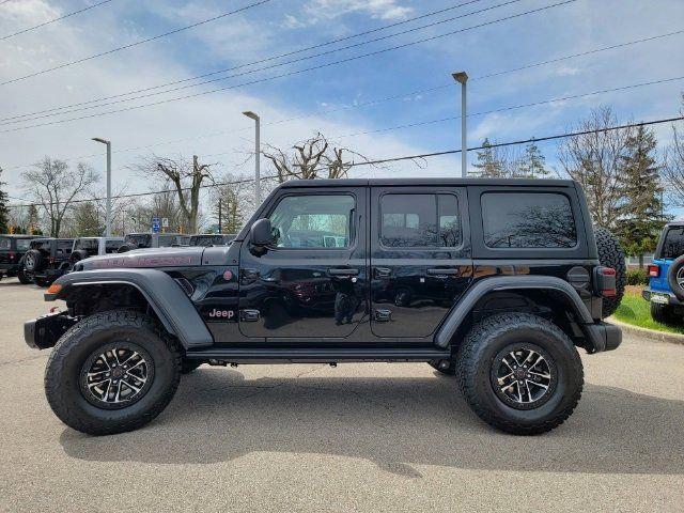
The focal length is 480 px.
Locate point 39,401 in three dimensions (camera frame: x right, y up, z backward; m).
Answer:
(-2.78, -1.33, -4.41)

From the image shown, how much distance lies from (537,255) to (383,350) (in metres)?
1.47

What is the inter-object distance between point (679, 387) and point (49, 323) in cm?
599

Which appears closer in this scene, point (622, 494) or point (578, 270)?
point (622, 494)

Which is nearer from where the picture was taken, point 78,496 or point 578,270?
point 78,496

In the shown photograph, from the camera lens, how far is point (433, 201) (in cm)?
399

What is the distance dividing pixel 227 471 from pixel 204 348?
3.57 feet

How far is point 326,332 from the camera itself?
384 cm

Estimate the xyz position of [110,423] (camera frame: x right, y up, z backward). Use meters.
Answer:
(-1.74, -1.26, -3.61)

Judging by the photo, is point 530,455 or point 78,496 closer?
point 78,496

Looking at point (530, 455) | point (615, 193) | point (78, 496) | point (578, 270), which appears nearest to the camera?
point (78, 496)

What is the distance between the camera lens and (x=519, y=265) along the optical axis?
3871mm

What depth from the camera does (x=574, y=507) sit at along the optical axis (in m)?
2.65

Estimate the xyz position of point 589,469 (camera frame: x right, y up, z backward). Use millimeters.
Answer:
(1594, -1374, -3094)

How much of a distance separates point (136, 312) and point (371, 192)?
2.14 metres

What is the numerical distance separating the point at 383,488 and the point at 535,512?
2.75 feet

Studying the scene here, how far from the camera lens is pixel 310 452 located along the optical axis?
10.9 ft

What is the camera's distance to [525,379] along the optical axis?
371 centimetres

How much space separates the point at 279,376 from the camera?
5.30m

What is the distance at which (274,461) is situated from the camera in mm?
3191

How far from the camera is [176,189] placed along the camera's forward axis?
3803 cm

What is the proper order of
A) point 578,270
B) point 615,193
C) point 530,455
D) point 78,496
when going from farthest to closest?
point 615,193
point 578,270
point 530,455
point 78,496

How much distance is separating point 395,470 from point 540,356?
148 centimetres
